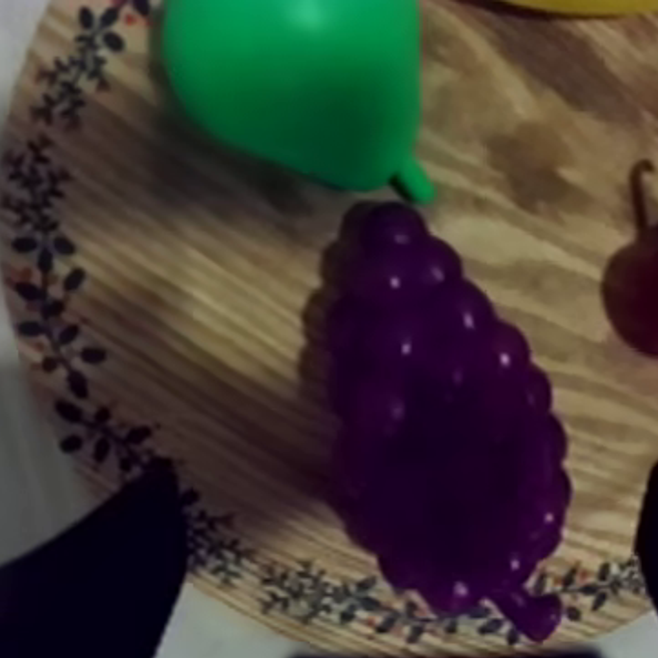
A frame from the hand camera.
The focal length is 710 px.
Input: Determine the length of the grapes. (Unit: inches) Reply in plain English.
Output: That's around 4.2 inches.
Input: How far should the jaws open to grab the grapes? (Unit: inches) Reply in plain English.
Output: Something like 2.4 inches.
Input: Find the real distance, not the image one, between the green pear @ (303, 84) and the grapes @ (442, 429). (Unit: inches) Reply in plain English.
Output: 3.7 inches
